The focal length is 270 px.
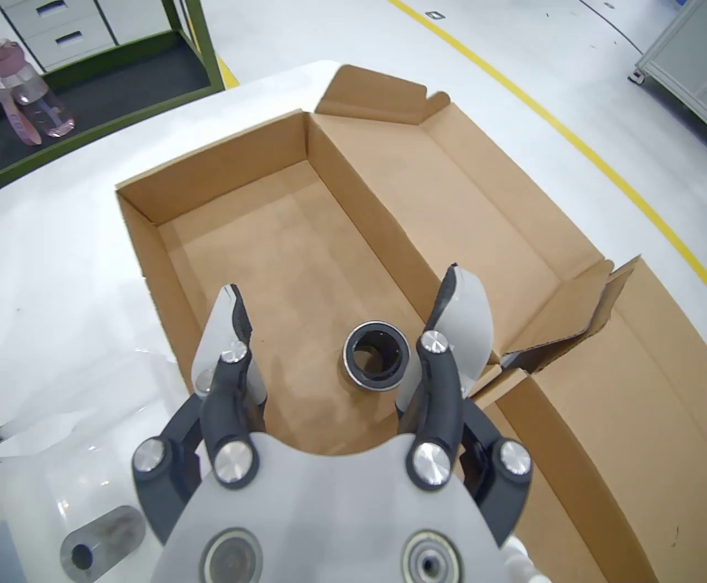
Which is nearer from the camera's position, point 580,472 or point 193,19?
point 580,472

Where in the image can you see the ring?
[376,355]

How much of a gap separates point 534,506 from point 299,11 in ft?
8.065

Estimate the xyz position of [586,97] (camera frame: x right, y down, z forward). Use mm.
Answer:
(1585, -1178, 1568)

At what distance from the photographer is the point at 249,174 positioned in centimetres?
31.9

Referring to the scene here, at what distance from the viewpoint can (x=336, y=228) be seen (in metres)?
0.313

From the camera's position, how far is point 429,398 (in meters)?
0.072

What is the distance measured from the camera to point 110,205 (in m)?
0.314

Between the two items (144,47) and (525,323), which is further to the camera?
(144,47)

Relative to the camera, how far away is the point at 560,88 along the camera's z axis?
1.567 meters

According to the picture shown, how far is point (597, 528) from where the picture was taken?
0.623 feet

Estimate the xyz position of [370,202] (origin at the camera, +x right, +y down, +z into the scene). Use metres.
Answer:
(0.025, -0.076, 0.268)

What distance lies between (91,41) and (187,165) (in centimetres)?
176.8

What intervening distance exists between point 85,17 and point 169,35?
1100mm

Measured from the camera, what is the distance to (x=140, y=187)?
255mm

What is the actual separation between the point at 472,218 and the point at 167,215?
1.164ft

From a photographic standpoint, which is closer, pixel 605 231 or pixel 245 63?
pixel 605 231

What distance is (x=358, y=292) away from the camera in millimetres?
286
